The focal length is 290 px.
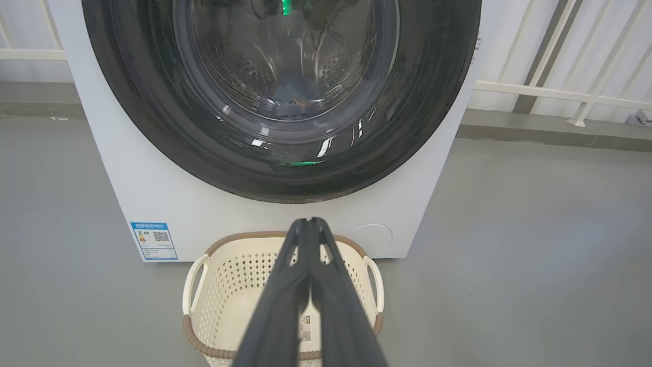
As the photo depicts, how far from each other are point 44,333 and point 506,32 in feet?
5.55

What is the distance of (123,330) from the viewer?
18.55 inches

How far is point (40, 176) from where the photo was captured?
75.4cm

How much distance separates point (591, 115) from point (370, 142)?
169.2 cm

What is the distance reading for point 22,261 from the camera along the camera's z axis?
0.54 metres

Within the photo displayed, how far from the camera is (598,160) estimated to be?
1262 mm

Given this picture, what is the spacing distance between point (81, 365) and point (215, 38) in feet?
1.75

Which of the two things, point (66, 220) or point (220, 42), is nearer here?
point (220, 42)

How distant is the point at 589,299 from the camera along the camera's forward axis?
632mm

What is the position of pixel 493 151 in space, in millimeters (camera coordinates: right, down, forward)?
(709, -137, 1226)

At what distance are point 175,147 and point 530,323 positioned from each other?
720 mm

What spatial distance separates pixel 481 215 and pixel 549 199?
0.31 metres

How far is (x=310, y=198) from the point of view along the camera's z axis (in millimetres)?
463

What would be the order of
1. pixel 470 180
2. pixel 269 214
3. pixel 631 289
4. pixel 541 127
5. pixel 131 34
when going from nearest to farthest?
pixel 131 34 → pixel 269 214 → pixel 631 289 → pixel 470 180 → pixel 541 127

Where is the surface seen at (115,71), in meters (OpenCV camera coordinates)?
(-0.249, -0.132, 0.319)

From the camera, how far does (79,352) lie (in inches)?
17.01

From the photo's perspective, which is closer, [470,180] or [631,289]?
[631,289]

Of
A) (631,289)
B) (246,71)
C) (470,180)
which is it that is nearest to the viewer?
(246,71)

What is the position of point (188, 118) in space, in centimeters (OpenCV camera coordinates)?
(-19.0, -9.0, 38.4)

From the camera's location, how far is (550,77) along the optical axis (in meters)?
1.34

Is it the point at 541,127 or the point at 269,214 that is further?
the point at 541,127

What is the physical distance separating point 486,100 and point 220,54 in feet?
4.75

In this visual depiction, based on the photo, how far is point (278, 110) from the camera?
439 millimetres
